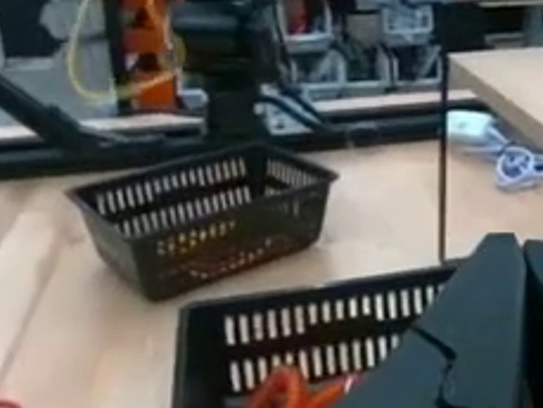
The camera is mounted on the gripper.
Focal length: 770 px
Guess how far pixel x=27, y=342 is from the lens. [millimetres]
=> 490
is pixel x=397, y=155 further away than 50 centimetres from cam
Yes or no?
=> yes
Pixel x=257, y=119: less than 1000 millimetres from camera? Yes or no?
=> yes
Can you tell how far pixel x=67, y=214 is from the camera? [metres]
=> 0.661
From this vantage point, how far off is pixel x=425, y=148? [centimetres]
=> 72.9
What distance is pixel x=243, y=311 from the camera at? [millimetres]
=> 392
